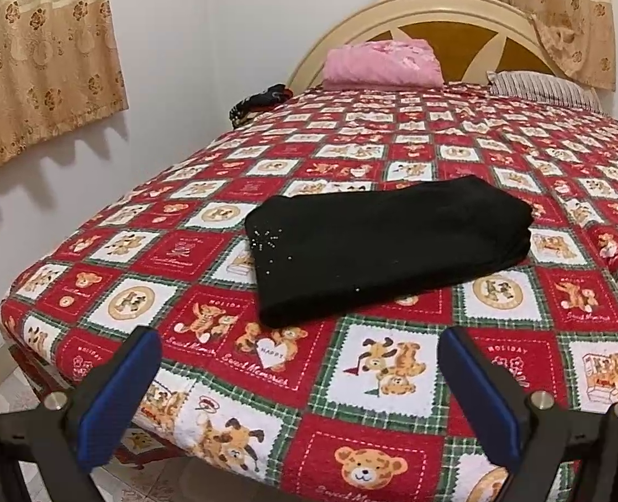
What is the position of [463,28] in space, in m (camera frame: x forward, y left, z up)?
(1.395, -0.847, 1.179)

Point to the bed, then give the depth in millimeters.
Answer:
(379, 457), 177 millimeters

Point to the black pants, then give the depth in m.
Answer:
(390, 250), 0.302 m

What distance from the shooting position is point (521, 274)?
0.297m

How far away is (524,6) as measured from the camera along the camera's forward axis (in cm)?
122.3

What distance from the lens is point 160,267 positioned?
1.200ft

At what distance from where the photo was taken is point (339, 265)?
289 mm

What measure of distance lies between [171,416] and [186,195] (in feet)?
1.340

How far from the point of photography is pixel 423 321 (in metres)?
0.264

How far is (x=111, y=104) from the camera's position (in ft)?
3.809

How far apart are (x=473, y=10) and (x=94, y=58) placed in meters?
1.868

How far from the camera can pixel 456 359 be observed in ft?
0.319

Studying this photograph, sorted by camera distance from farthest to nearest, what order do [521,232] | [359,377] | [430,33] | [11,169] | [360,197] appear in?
[430,33]
[11,169]
[360,197]
[521,232]
[359,377]

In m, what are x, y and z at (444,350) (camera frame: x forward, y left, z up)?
(0.106, -0.047, -0.035)

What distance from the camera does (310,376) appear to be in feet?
0.774

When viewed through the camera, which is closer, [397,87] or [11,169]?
[11,169]

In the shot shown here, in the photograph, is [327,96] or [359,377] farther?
[327,96]

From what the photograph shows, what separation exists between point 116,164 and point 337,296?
1.467 metres

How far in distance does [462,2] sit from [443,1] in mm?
107
